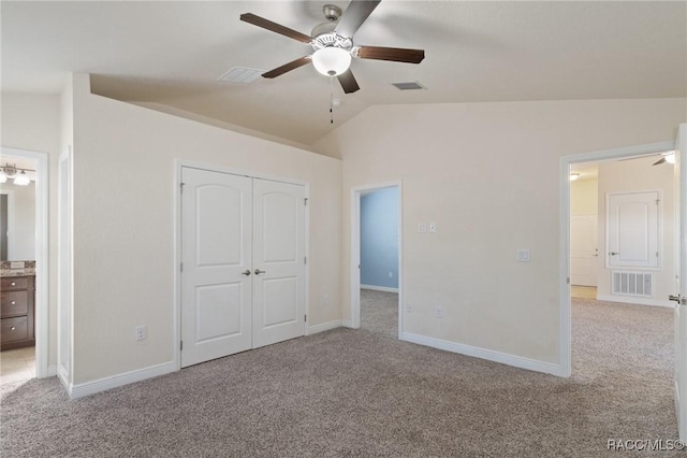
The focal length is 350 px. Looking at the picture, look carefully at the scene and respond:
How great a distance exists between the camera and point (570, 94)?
3160 millimetres

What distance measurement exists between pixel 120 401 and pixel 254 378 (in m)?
1.07

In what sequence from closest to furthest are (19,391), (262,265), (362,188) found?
(19,391), (262,265), (362,188)

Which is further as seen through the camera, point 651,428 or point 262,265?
point 262,265

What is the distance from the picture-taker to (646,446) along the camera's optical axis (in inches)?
87.0

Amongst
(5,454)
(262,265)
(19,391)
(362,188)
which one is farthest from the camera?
(362,188)

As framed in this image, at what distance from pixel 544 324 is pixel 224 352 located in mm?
3363

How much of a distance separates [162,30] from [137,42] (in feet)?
0.92

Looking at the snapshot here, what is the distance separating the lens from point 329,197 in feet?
16.7

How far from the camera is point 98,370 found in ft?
9.71

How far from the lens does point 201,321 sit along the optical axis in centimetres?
364

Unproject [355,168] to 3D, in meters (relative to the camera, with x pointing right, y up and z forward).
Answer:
(0.18, 0.90, 5.11)

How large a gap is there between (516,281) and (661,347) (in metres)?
2.26

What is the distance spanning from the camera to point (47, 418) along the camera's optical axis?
8.38 ft

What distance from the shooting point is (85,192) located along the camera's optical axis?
2.92 metres

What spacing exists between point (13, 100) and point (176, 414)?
10.5ft

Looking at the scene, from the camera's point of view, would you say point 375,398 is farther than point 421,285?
No

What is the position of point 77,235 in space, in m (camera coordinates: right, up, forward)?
(-2.21, -0.06, 2.88)

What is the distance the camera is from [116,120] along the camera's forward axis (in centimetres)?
309

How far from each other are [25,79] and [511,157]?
4619 millimetres

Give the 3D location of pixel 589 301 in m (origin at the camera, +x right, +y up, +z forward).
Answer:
(5.02, -1.48, 7.04)

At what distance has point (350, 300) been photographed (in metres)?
5.10

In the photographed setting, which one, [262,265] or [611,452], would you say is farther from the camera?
[262,265]
